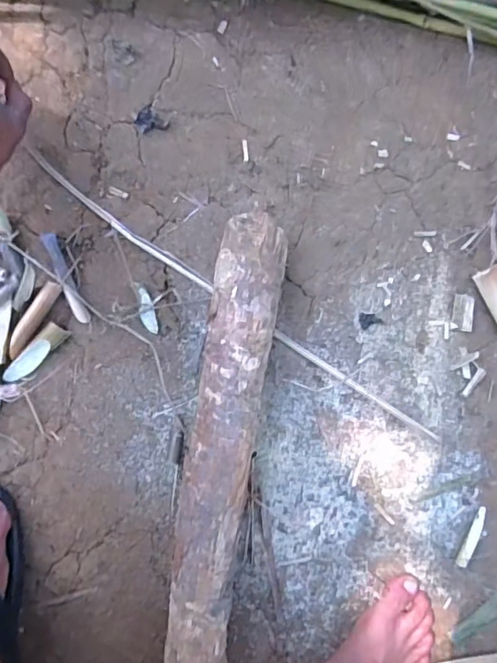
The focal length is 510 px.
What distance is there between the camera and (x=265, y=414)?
1.813ft

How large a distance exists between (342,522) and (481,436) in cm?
19.1

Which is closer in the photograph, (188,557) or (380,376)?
(188,557)

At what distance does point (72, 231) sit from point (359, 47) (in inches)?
14.78

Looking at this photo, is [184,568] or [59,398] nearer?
[184,568]

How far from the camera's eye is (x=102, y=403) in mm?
542

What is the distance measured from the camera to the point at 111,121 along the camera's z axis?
551mm

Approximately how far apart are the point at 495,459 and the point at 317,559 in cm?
23.7

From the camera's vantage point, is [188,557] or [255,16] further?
[255,16]

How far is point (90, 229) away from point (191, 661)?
44.5 centimetres

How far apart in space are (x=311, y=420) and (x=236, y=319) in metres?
0.150

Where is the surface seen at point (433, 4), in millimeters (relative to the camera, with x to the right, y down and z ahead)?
(197, -345, 546)

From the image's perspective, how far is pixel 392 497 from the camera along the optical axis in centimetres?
56.5

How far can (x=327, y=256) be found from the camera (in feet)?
1.859

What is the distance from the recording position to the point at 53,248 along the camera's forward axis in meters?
0.534

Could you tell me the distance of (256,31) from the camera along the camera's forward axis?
0.570m

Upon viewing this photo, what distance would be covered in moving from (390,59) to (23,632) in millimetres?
734

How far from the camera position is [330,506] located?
556 mm

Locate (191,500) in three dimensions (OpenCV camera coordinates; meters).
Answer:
(-0.055, 0.165, 0.491)

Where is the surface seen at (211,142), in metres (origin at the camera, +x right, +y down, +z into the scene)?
(-0.039, -0.202, 0.558)

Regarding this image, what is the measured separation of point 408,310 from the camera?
0.578m
